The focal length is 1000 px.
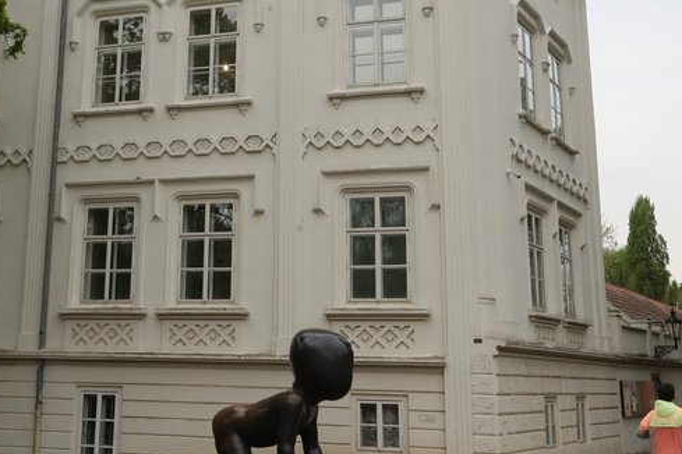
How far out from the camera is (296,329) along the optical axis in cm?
1629

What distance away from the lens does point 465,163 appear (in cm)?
1621

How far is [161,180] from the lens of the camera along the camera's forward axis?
17.5m

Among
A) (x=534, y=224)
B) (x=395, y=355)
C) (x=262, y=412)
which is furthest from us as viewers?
(x=534, y=224)

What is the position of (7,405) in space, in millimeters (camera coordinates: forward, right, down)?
(17210, -5826, 3140)

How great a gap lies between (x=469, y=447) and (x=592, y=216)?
8277 millimetres

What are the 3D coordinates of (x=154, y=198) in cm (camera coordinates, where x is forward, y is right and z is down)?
(1745, -331, -50)

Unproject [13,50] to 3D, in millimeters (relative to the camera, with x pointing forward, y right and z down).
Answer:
(15302, -5210, -2799)

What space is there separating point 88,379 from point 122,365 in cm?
68

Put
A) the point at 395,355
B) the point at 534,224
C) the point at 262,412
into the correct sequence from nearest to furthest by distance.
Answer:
the point at 262,412
the point at 395,355
the point at 534,224

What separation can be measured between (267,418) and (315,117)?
613cm

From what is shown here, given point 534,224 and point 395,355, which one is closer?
point 395,355

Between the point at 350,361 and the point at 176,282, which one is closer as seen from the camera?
the point at 350,361

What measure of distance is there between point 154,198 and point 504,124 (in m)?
6.21

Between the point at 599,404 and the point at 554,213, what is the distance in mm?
4010

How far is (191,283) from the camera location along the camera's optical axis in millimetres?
17164

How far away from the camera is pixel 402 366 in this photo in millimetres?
15756

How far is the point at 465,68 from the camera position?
16.6 metres

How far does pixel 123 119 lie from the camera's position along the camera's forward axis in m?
17.9

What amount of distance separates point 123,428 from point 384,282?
5005 millimetres

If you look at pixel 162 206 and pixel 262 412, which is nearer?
pixel 262 412

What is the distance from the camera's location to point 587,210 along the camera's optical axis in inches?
865

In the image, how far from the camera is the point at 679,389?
2758cm
